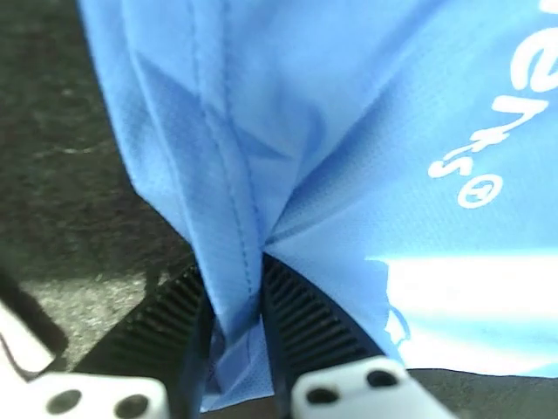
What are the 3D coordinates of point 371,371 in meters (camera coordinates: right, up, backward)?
(0.020, -0.033, -0.077)

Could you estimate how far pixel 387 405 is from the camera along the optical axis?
0.230 ft

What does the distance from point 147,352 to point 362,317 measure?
0.084m

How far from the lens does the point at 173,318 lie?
95 millimetres

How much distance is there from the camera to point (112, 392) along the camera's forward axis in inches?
2.80

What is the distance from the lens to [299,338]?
0.091 metres

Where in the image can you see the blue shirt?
(349, 131)

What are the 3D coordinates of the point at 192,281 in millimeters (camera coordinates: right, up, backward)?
(-20, -21, -106)

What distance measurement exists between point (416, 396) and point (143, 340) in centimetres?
5.7

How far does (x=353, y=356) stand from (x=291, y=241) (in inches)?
1.88

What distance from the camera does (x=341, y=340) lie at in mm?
90

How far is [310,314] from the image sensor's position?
0.320ft

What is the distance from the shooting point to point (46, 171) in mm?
104

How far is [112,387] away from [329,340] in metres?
0.046

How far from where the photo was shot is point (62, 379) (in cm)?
7.3
